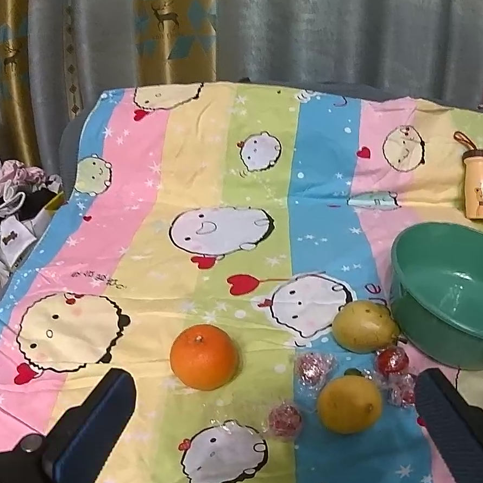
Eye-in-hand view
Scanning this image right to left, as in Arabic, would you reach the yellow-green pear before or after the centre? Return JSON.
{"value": "before"}
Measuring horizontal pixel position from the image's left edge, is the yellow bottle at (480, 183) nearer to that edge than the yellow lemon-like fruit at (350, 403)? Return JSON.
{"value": "no"}
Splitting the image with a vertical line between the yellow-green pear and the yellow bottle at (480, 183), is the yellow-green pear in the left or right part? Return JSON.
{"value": "left"}
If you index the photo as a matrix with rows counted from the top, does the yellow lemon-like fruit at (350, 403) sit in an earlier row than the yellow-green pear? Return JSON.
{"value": "no"}
